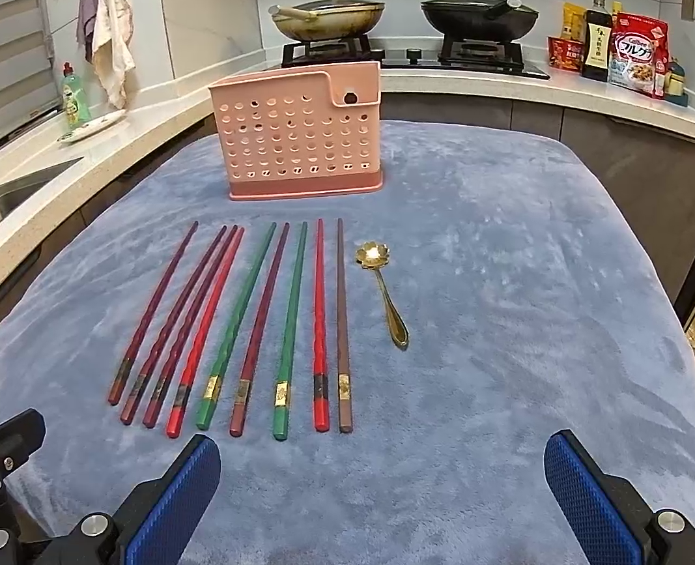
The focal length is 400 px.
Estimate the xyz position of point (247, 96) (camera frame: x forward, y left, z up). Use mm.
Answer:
(393, 110, 200)

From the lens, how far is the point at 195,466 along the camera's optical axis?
0.10 metres

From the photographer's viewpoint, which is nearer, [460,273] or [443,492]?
[443,492]

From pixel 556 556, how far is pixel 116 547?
0.20 meters

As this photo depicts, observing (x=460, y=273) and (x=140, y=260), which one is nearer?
(x=460, y=273)

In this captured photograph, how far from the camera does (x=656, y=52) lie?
74.2 cm

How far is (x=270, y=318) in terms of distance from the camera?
30.5 cm

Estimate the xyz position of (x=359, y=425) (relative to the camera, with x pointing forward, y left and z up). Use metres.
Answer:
(0.227, -0.006, -0.083)

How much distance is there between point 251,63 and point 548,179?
1.17 m

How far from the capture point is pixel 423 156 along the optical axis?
0.54m

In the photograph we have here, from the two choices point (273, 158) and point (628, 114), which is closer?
point (273, 158)

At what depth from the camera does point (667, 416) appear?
0.651 ft

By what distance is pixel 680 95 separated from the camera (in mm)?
788

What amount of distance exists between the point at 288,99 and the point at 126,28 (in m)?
0.82

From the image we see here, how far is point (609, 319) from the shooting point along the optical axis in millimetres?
272

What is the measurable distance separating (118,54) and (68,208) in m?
0.60

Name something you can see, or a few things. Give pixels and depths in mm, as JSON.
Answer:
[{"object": "pink perforated utensil holder", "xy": [300, 133], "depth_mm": 418}, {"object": "small gold spoon", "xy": [385, 296], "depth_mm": 314}, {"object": "blue-grey cloth", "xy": [512, 313], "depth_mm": 288}]

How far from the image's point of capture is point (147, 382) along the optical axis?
26.5cm
